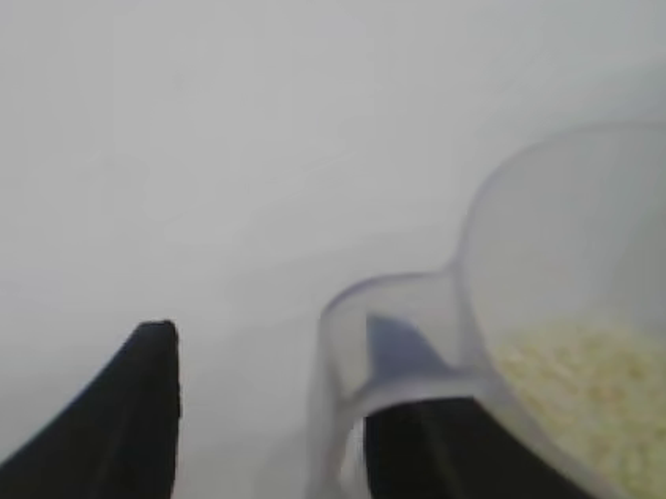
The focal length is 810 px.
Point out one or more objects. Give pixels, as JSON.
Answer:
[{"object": "rice", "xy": [628, 406]}, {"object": "scoop", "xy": [613, 311]}]

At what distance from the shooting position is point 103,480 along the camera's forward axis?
3.10 inches

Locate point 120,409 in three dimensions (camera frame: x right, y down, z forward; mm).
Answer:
(-24, 18, 92)

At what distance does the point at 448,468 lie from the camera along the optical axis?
84mm

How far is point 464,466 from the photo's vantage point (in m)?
0.085

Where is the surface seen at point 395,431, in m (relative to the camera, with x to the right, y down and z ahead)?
(0.008, 0.023, 0.104)

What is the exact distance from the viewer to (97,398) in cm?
9.5

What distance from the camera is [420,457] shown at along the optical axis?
3.60 inches

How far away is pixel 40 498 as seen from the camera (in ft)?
0.246

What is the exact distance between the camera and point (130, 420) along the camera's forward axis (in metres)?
0.090

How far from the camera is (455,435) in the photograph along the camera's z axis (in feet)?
0.299
